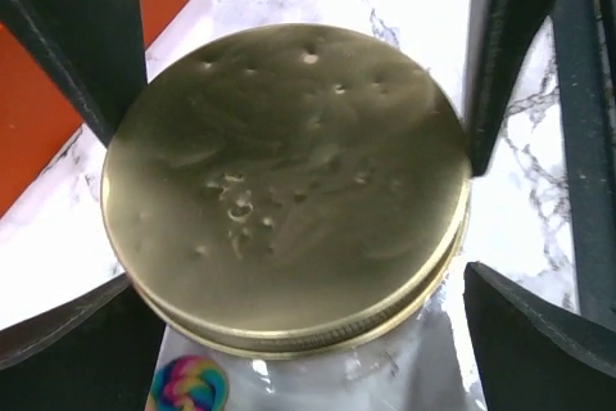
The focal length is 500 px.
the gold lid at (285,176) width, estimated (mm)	76
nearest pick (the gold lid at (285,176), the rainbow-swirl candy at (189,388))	gold lid
